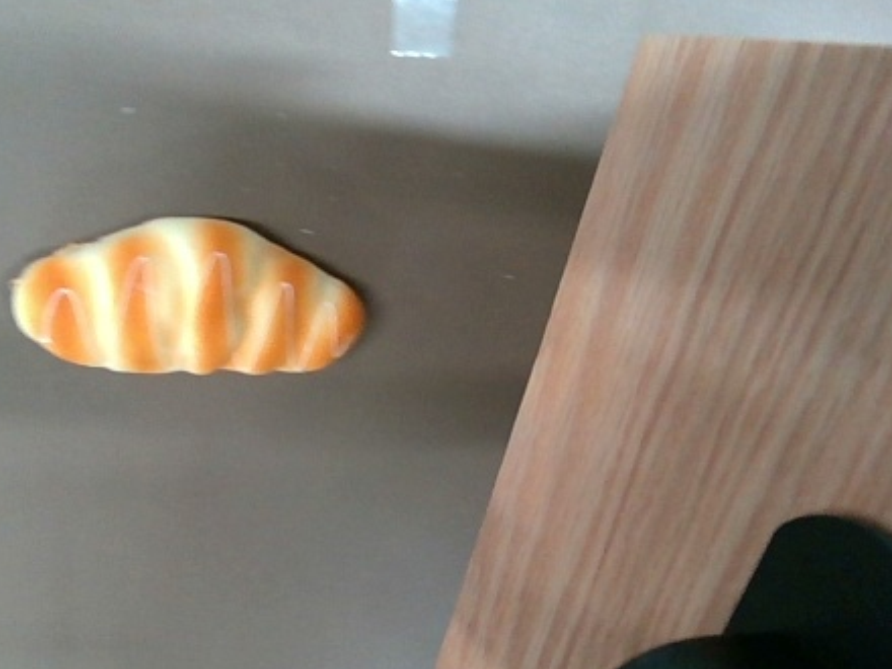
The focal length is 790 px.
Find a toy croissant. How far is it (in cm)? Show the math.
Location: (187, 299)
Endpoints: (11, 295), (357, 295)
Apparent size = 357 - 11 = 346 px
Real size ≈ 13.5 cm
Distance from the camera = focal length * real size / apparent size = 790 * 13.5 / 346 = 30.8 cm
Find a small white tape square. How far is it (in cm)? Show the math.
Location: (424, 11)
Endpoints: (393, 11), (457, 13)
Apparent size = sqrt((457 - 393)^2 + (13 - 11)^2) = 64 px
Real size ≈ 2.6 cm
Distance from the camera = focal length * real size / apparent size = 790 * 2.6 / 64 = 32.1 cm
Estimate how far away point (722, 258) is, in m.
0.140
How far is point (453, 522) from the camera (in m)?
0.421
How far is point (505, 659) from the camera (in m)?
0.194
